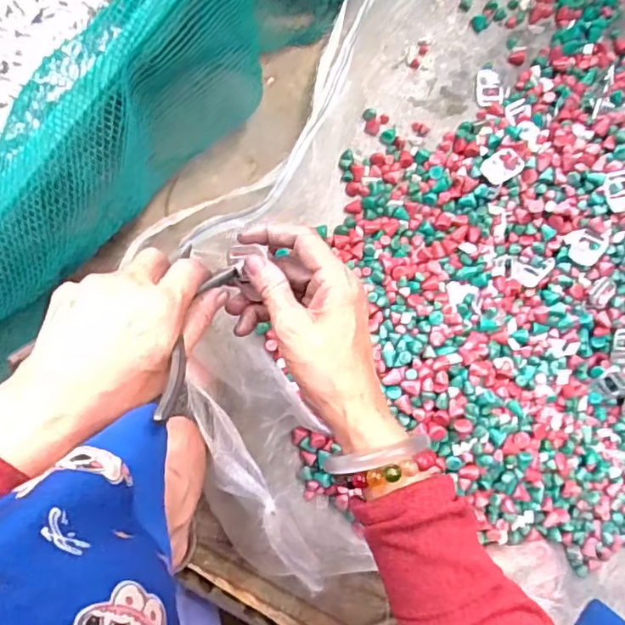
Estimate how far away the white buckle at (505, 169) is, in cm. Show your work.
Endpoints: (485, 178), (518, 154)
Actual span ≈ 4.1 cm
Span in the image = √((518 − 485)² + (178 − 154)²) = 41 px
Focal length ≈ 560 px
Depth = focal length × actual span / span in the image = 560 × 4.1 / 41 = 56.0 cm
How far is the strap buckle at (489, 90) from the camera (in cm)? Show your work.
Endpoints: (487, 68), (487, 106)
Actual span ≈ 4.0 cm
Span in the image = 106 − 68 = 38 px
Depth = focal length × actual span / span in the image = 560 × 4.0 / 38 = 58.9 cm
